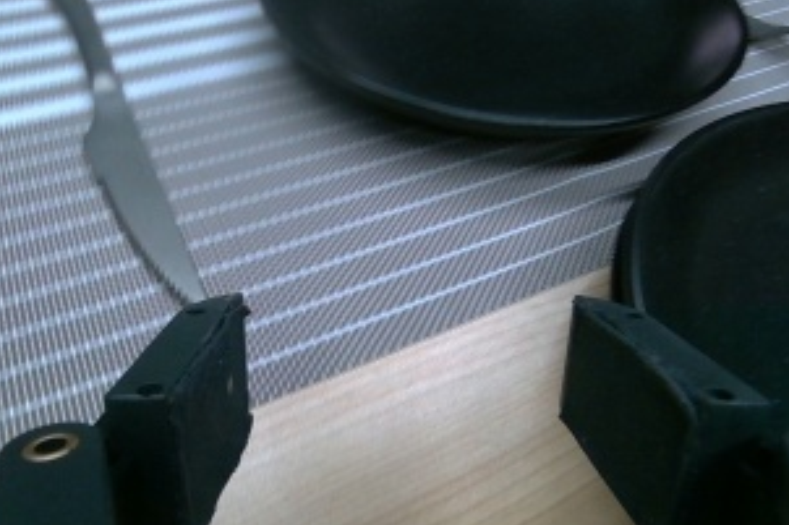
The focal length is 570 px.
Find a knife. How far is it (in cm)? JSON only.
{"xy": [131, 173], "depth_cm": 20.1}
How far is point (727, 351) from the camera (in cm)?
14.6
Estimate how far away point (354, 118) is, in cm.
22.9
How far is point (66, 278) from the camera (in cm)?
17.4
